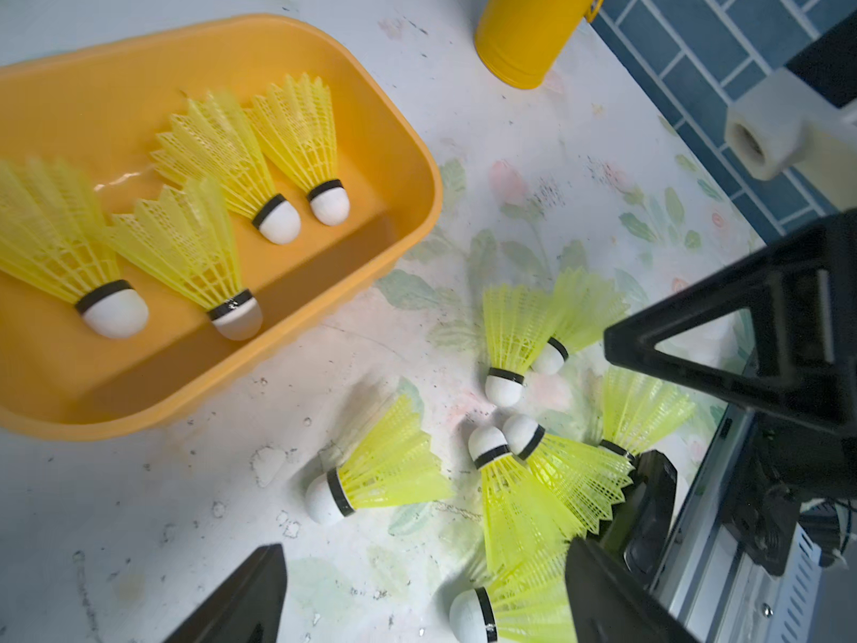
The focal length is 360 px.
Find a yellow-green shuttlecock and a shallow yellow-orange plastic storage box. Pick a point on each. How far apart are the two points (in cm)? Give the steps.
Yellow-green shuttlecock: at (388, 474), depth ~ 19.7 cm
Shallow yellow-orange plastic storage box: at (56, 382), depth ~ 18.4 cm
Gap across the image ~ 17.6 cm
Depth gap = 19.7 - 18.4 = 1.3 cm
Straight-line distance = sqrt(gap across the image**2 + depth gap**2) = sqrt(17.6**2 + 1.3**2) = 17.6 cm
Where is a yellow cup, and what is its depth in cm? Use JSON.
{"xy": [524, 30], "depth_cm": 34.7}
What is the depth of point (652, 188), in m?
0.427
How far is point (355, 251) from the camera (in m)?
0.265
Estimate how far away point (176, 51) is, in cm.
19.6
